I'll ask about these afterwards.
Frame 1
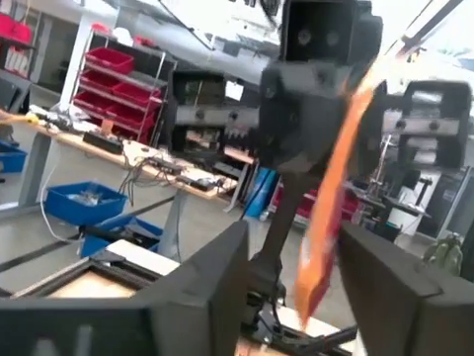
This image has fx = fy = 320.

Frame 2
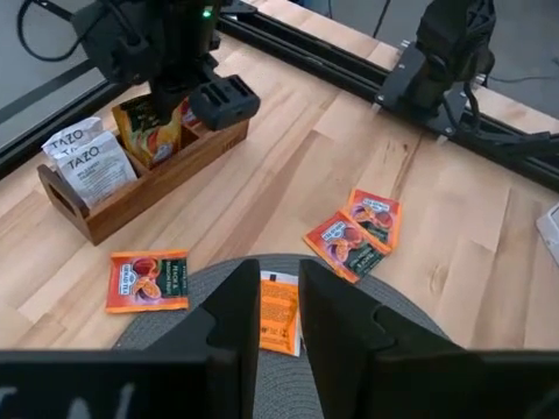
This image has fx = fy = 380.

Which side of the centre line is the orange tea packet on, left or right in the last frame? left
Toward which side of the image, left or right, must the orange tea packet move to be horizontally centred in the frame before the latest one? left
